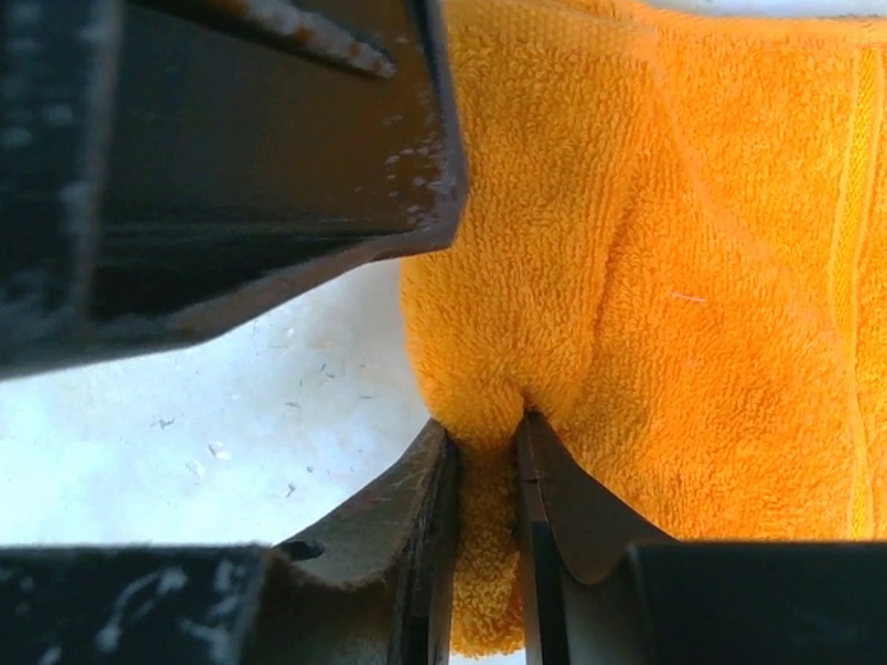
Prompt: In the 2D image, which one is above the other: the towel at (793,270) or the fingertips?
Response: the towel at (793,270)

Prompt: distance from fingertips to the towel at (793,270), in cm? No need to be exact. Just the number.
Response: 7

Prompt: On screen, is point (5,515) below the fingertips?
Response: yes

